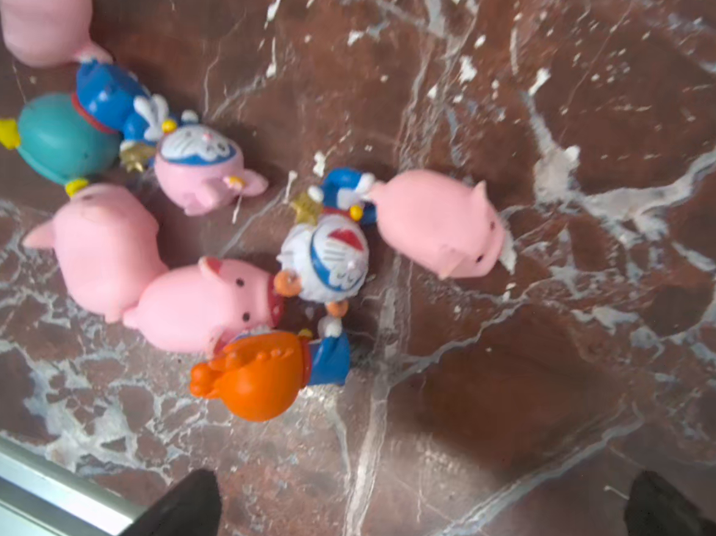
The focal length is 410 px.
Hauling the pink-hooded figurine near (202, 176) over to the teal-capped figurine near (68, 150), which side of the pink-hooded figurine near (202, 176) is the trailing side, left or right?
right
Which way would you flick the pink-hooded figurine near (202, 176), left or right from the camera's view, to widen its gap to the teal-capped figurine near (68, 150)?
right
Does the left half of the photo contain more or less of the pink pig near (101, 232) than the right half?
more
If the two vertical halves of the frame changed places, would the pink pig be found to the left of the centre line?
no
